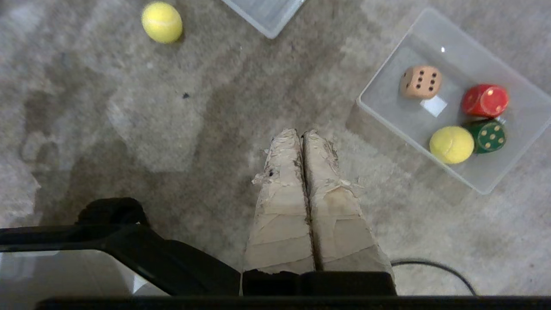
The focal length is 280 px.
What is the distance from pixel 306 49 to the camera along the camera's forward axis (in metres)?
0.497

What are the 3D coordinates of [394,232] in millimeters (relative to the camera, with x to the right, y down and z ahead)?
(228, 144, 525)

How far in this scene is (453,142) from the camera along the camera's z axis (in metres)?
0.444

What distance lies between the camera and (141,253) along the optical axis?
0.324 metres

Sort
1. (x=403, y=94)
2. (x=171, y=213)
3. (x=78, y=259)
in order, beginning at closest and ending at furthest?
(x=78, y=259)
(x=403, y=94)
(x=171, y=213)

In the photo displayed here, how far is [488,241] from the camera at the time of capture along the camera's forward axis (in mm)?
517

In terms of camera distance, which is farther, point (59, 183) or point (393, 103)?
point (59, 183)

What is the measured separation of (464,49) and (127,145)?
0.622 m

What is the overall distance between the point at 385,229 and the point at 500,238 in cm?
21.6

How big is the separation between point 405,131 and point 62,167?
672 millimetres

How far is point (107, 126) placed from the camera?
53.7 cm

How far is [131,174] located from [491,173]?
25.67 inches

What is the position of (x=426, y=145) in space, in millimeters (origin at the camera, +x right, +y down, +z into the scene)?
(276, -21, 501)

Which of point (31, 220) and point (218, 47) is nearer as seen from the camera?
point (218, 47)

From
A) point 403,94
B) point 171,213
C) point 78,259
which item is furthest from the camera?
point 171,213

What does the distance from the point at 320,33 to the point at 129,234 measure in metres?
0.438

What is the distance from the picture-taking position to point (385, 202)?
52.0cm

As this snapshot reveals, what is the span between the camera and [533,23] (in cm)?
47.2

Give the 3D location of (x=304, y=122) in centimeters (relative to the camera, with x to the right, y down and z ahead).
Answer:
(5.4, -6.5, 51.2)

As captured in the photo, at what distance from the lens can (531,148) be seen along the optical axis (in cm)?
49.5

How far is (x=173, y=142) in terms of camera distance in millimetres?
532

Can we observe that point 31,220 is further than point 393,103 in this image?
Yes

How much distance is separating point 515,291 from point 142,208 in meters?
0.743
